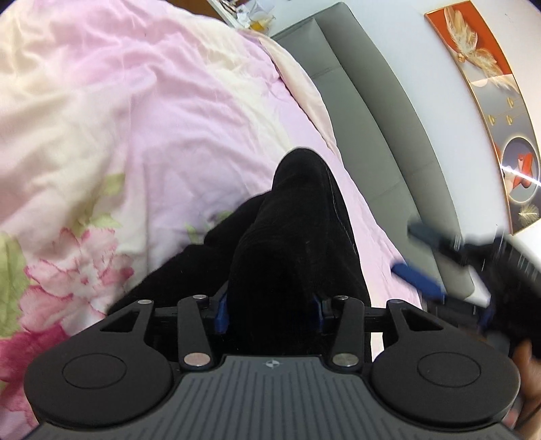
(1) Please give distance of the spot at pixel (139,336) from the spot at pixel (260,54). Give it in centimetres.
Solution: about 80.5 cm
(2) How far off is the spot at pixel (331,307) from the spot at pixel (464,91) in centimetres?
Solution: about 162.9 cm
(3) The spot at pixel (139,336) is how far from the camera in centimetres?
Solution: about 6.6 cm
(4) Tell me: the spot at pixel (429,256) or the spot at pixel (331,307), which is nearer the camera?
Solution: the spot at pixel (331,307)
(5) Is the spot at pixel (118,364) at less than 3.3 cm from the camera? (yes/no)
Solution: no
